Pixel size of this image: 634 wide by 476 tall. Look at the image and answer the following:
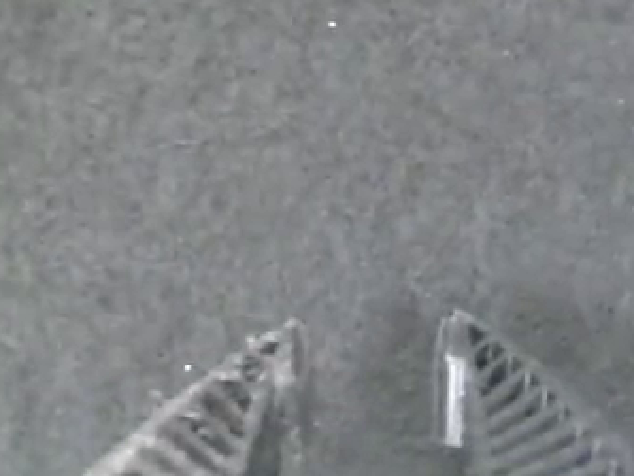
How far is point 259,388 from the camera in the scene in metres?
0.113

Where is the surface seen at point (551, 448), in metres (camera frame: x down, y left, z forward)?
(0.025, -0.028, 0.100)

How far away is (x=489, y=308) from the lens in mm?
141

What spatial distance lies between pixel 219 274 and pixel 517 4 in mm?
67

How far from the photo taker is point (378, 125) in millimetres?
142

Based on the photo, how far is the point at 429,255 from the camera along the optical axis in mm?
142

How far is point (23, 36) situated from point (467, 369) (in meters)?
0.090

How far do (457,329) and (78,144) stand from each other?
69mm

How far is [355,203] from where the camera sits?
0.467 feet

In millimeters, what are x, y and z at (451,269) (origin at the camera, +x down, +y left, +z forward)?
(5, -23, 142)

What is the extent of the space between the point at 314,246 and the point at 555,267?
4.1 centimetres

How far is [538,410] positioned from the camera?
10.7 centimetres

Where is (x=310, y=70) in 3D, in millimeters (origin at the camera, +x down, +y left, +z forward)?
(-28, 1, 143)

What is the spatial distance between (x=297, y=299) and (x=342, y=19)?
0.047 meters

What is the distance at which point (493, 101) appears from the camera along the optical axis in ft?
0.464

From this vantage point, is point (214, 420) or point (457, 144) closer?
point (214, 420)

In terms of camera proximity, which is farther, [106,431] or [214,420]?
[106,431]

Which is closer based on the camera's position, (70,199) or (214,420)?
(214,420)

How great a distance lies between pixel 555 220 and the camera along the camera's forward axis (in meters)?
0.141

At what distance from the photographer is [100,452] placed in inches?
5.70

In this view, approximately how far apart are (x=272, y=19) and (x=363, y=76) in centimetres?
1.8
